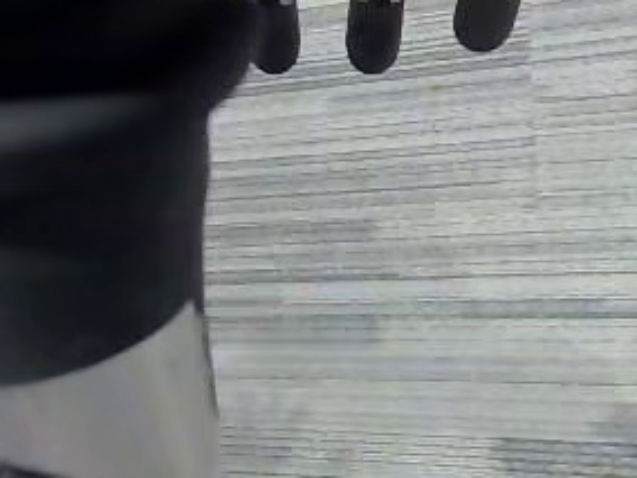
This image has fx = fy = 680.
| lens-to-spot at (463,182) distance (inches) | 28 |
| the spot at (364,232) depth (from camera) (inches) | 29 |
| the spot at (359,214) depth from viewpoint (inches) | 29 |
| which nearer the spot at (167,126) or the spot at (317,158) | spot at (167,126) |
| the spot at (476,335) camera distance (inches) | 26 |
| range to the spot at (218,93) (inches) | 4 |
